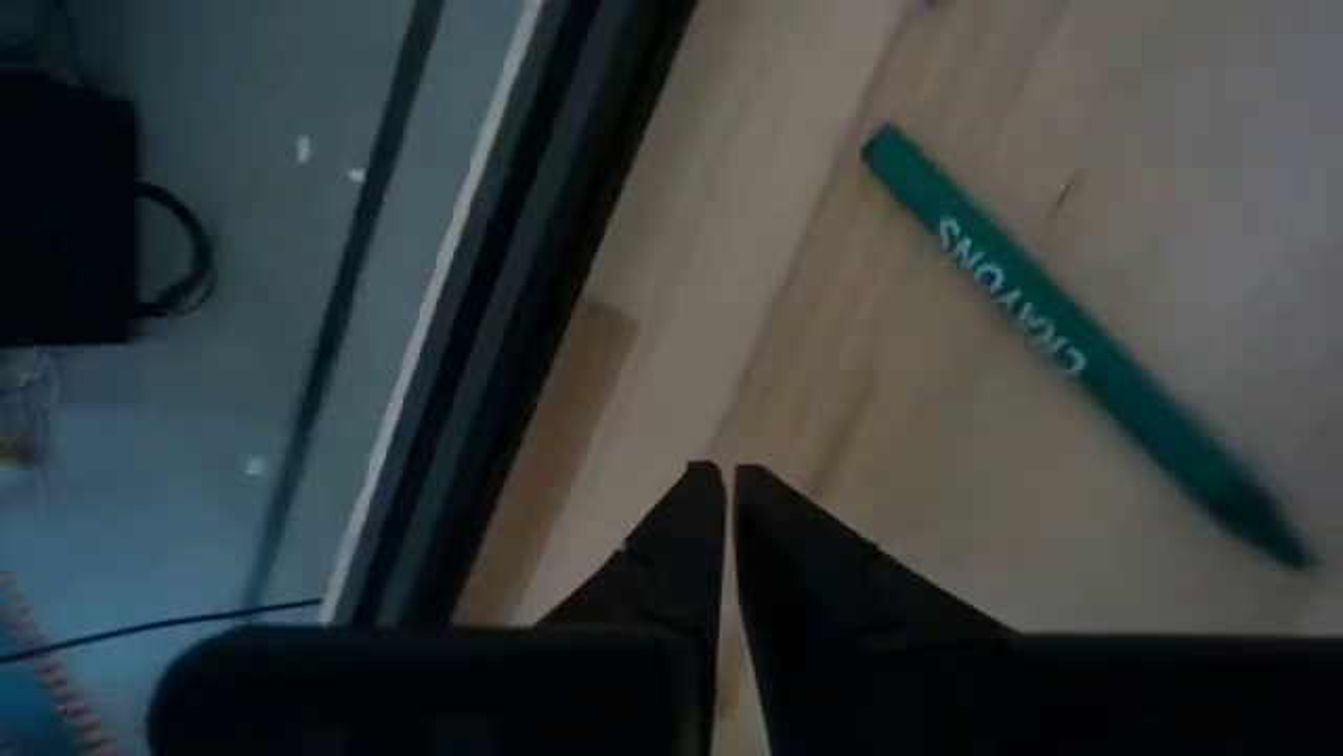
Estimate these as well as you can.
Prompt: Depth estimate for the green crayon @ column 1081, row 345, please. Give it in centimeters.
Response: 10.5 cm or so.

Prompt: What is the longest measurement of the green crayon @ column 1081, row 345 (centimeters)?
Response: Around 9.1 cm long.

